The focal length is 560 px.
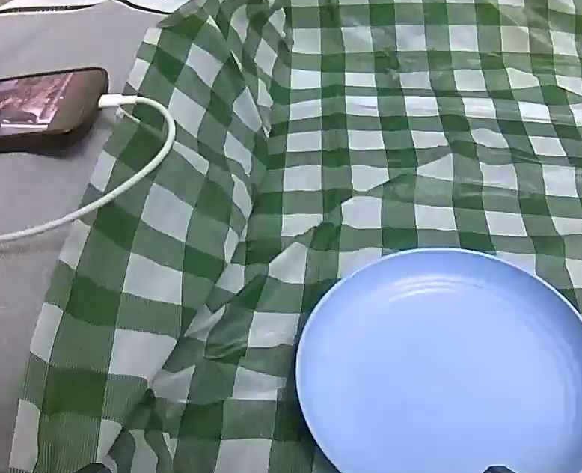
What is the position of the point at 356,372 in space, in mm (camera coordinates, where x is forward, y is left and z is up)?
(340, -41, -85)

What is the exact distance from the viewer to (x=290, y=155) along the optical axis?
20.29 inches

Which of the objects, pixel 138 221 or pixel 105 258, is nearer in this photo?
pixel 105 258

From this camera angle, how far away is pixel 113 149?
330 mm

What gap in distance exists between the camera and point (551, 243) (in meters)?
0.421

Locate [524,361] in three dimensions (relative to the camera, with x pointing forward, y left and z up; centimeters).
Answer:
(33.6, -15.4, -7.8)

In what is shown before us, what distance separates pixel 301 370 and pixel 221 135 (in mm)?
212

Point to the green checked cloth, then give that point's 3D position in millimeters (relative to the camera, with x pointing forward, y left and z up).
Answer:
(467, 58), at (599, -199, 211)

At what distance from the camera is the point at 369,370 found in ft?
1.121

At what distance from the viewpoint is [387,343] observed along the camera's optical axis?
1.167 feet

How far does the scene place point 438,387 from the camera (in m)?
0.332

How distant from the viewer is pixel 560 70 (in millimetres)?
577

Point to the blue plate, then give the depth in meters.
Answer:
(451, 388), 0.331 meters

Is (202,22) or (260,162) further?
(260,162)

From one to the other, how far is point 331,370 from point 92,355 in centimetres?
15.4

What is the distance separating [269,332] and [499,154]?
0.284m

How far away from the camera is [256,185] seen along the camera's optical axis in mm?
471

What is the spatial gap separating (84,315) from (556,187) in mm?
408

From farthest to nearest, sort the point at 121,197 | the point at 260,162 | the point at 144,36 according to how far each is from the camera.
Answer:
the point at 260,162, the point at 144,36, the point at 121,197
